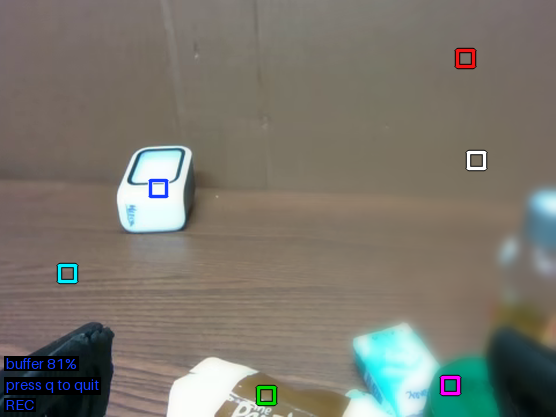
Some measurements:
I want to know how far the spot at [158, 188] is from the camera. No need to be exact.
Maybe 0.52 m.
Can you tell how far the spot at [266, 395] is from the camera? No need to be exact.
That's 0.24 m.
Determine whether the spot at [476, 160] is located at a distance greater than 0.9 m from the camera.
no
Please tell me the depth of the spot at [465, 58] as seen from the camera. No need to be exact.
Around 0.50 m.
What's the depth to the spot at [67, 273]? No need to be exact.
It's 0.46 m away.
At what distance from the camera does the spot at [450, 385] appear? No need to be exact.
0.19 m from the camera.
